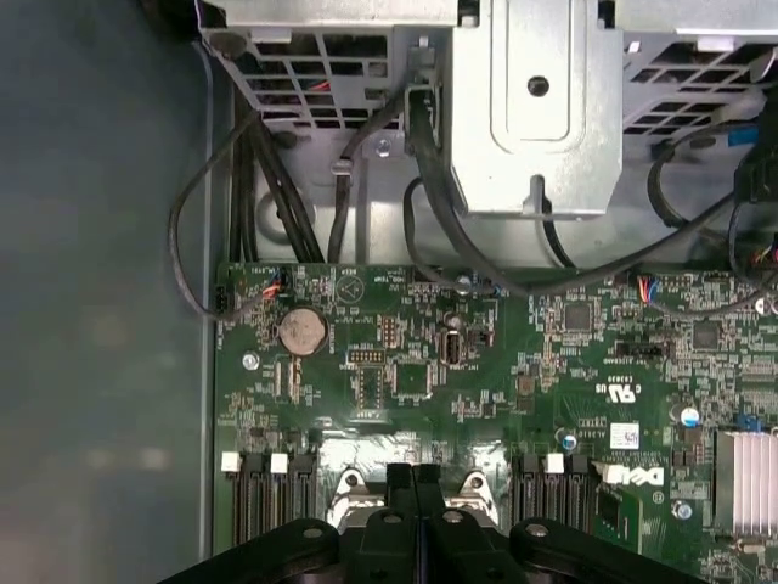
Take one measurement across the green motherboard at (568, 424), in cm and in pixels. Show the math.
Physical size: about 24.7 cm
Edge pixels: (215, 414), (769, 431)
Size in pixels = sqrt((769 - 215)^2 + (431 - 414)^2) = 554 px
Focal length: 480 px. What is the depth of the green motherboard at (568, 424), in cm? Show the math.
Depth = focal length * physical size / size in pixels = 480 * 24.7 / 554 = 21.4 cm
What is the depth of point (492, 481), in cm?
21.5
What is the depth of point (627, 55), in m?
0.15
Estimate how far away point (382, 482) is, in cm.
21.1
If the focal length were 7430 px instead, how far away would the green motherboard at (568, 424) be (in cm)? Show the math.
Depth = focal length * physical size / size in pixels = 7430 * 24.7 / 554 = 331.3 cm
